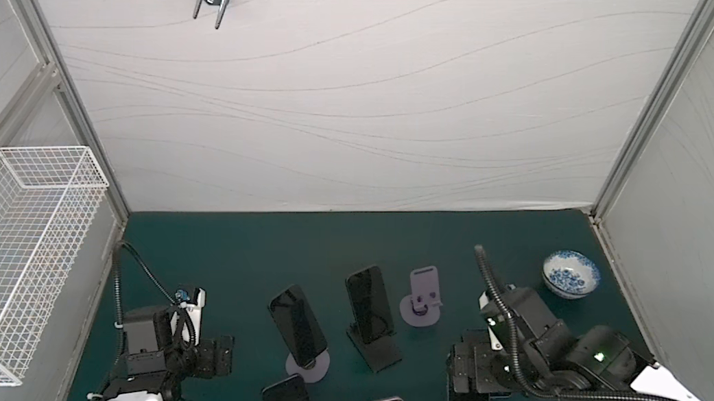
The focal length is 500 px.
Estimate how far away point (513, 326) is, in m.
0.570
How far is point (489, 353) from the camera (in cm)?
67.3
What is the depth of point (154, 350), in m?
0.674
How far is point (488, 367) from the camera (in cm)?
67.0
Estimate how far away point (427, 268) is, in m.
0.984
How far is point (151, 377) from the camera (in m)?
0.638
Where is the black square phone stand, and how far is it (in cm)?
(379, 349), 99.3 cm
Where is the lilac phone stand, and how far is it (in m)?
(422, 308), 1.007 m
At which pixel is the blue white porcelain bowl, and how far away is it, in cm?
(567, 274), 111.0 cm
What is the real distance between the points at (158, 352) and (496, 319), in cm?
43.9
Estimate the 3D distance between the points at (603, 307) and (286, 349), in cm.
69.2
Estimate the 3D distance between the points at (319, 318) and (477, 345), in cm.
33.9
